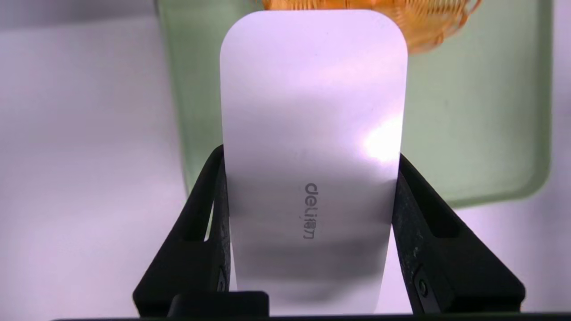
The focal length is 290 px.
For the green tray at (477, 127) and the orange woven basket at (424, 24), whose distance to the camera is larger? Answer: the green tray
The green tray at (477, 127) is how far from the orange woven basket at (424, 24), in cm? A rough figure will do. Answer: 13 centimetres
